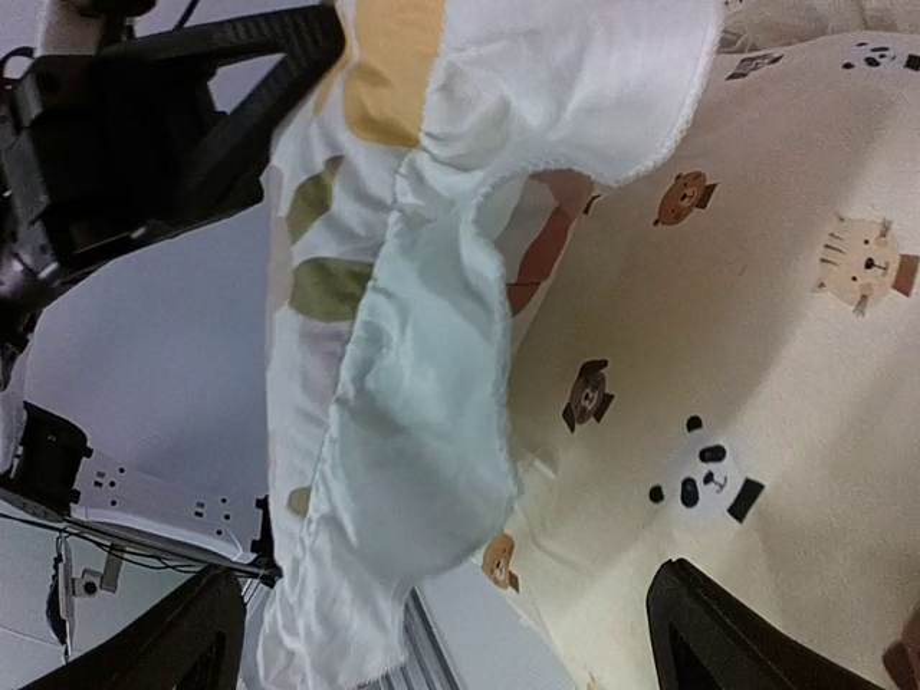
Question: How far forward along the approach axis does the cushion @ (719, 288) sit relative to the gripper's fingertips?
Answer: About 76 mm, forward only.

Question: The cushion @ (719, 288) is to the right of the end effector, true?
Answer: yes

